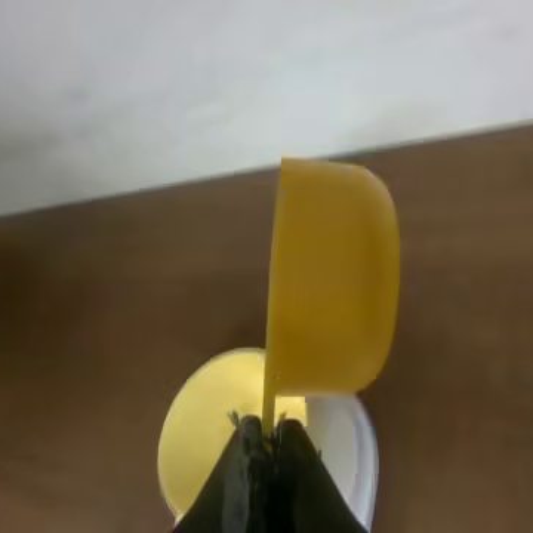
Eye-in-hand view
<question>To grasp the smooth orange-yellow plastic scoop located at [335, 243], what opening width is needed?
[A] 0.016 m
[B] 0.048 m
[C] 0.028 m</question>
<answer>[C]</answer>
